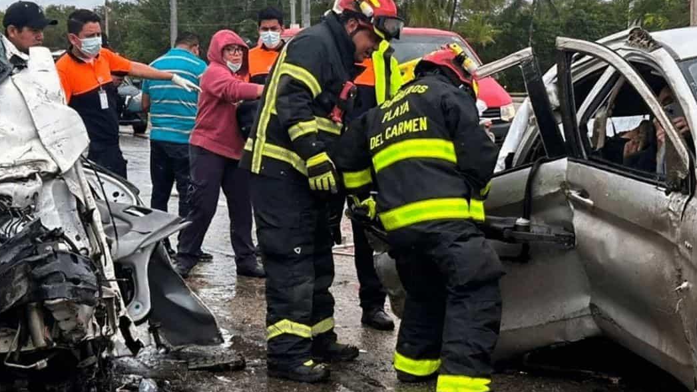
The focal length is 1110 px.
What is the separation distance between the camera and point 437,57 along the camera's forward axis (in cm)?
507

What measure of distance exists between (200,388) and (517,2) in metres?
56.8

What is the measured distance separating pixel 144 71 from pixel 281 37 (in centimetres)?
114

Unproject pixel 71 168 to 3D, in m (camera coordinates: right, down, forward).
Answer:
(-1.07, -0.11, 4.29)

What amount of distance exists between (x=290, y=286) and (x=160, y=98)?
3.47 meters

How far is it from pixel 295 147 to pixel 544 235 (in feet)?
3.98

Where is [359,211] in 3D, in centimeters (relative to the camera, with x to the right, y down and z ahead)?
(5, 7, 537)

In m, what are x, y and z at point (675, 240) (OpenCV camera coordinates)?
(1.23, 0.17, 4.17)

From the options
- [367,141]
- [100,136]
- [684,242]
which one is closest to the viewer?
[684,242]

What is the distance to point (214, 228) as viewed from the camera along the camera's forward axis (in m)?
10.4

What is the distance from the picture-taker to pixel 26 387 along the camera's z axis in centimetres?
449

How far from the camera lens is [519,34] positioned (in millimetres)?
54236

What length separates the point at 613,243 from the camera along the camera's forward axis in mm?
4639

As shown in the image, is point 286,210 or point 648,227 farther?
point 286,210

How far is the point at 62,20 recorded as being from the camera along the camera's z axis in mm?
61678

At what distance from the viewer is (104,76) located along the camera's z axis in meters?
7.44

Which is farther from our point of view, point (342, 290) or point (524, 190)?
point (342, 290)

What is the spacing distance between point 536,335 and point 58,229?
2378 millimetres

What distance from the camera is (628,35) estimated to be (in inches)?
197

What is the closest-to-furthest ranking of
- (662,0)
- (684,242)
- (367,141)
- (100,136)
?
(684,242) < (367,141) < (100,136) < (662,0)

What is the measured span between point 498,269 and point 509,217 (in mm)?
541

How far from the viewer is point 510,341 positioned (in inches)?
210

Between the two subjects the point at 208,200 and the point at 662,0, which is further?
the point at 662,0
